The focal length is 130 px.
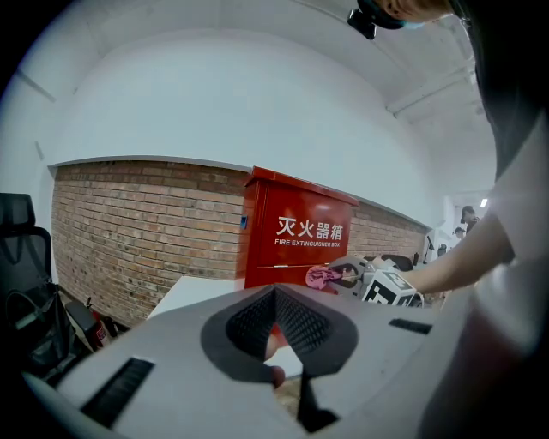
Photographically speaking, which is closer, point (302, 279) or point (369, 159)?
point (302, 279)

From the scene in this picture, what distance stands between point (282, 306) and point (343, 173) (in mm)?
965

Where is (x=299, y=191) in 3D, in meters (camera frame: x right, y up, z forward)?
(0.065, 0.072, 0.315)

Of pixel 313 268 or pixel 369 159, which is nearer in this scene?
pixel 313 268

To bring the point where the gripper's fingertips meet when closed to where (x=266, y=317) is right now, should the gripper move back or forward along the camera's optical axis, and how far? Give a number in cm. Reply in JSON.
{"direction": "back", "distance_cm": 1.9}

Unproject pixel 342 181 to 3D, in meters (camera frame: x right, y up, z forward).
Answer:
(0.481, 0.273, 0.823)

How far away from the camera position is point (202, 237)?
2.378 feet

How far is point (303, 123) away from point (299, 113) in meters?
0.081

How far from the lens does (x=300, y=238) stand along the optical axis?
322 mm

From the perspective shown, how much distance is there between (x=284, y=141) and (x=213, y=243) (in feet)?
2.467

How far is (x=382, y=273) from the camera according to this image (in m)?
0.173

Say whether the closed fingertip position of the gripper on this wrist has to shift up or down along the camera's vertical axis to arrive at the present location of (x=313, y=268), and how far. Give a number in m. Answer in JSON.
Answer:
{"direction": "down", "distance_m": 0.073}

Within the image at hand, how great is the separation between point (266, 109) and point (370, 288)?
3.202 feet

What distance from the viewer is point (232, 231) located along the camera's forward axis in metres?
0.770

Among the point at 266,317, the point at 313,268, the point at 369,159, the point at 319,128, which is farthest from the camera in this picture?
the point at 369,159

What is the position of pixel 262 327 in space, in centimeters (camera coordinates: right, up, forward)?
(-0.9, -8.3, 8.4)

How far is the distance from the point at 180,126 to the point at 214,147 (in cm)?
26.1

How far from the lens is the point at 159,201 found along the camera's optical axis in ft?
2.125

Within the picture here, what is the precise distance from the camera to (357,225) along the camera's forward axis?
1045mm

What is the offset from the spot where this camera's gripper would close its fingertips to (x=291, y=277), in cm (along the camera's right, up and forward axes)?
(3.7, -9.5, 20.8)

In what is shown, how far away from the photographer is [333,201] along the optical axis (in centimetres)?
35.8

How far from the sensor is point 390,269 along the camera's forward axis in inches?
7.48

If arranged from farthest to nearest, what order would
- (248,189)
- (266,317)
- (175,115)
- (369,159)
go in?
(369,159) > (175,115) > (248,189) > (266,317)

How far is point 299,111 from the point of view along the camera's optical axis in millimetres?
726

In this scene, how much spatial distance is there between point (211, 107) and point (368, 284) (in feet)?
3.393

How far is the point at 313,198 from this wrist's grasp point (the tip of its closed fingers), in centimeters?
26.5
